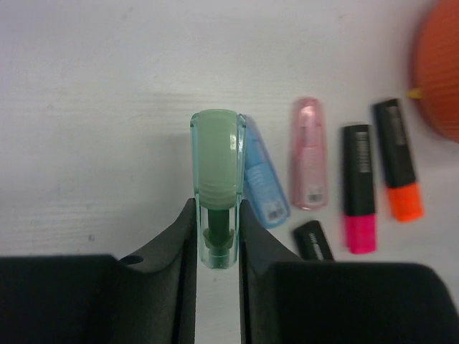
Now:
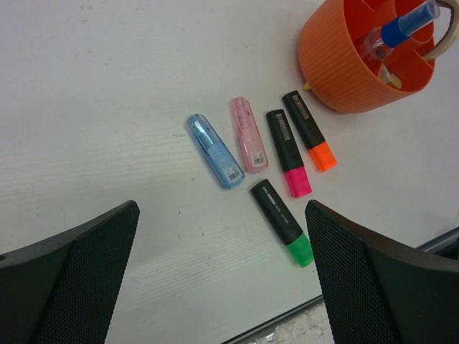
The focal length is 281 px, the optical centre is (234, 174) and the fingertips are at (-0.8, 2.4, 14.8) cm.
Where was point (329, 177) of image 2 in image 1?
[408, 231]
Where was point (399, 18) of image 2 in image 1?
out of view
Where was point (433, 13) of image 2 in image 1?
out of view
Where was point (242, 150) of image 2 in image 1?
[296, 178]
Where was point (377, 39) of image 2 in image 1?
out of view
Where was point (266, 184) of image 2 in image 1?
[316, 231]
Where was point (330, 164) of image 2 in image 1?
[413, 215]
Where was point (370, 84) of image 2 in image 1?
out of view
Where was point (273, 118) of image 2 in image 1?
[352, 137]
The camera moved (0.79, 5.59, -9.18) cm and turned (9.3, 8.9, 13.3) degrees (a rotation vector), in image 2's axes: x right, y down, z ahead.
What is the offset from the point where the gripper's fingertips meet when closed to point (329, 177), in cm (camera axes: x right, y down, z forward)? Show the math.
In image 1: (408, 231)
Lens distortion: small
Without the rotation = (408, 231) rotated by (-9.3, -8.9, -13.3) degrees = (370, 238)
Shift in y = 238 − 177 = 61 px
Pixels from centre = 238 − 174 = 64 px
Depth = (focal length × move down − pixels from centre × move ahead) ÷ shift = (281 × 5.59 − 64 × (-9.18)) ÷ 61 = (1570.79 − (-587.52)) ÷ 61 = 2158.31 ÷ 61 = 35.4 cm
Right of the camera = (x − centre x) × depth ÷ focal length = (329 − 234) × 35.4 ÷ 281 = 12.0 cm
Down from the camera = (y − centre y) × depth ÷ focal length = (177 − 174) × 35.4 ÷ 281 = 0.4 cm
Offset = (right, down, depth) − fingertips = (12.0, 0.4, 35.4) − (-0.8, 2.4, 14.8) = (12.8, -2.0, 20.6) cm
Is that point where the fingertips would close? no
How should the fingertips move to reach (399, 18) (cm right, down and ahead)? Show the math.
In image 1: out of view, so can't triangulate
Depth ≈ 24.6 cm
Right of the camera ≈ 14.7 cm
Down from the camera ≈ -13.8 cm
Offset = (right, down, depth) − fingertips = (14.7, -13.8, 24.6) − (-0.8, 2.4, 14.8) = (15.5, -16.2, 9.8) cm
Is that point where the fingertips would close? no
